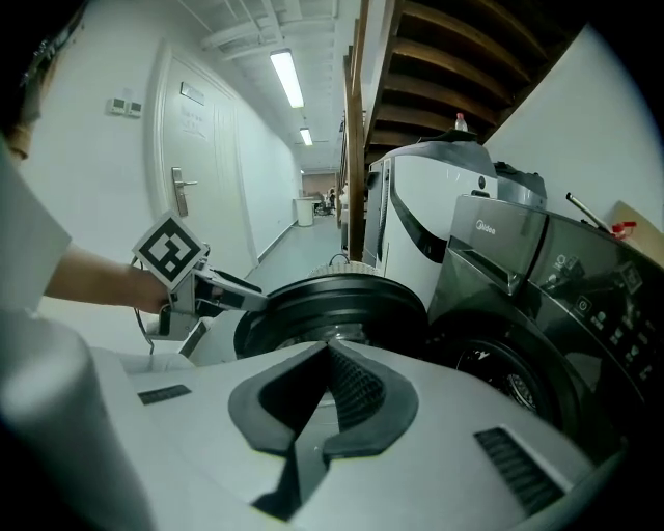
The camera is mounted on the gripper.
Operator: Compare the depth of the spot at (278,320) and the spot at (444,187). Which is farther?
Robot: the spot at (444,187)
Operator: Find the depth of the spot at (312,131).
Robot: about 3.28m
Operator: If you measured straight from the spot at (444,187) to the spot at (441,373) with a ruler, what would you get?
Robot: about 0.66m
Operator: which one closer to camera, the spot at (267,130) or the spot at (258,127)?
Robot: the spot at (258,127)
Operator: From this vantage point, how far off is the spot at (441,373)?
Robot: about 0.06m
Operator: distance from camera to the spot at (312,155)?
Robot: about 4.16m
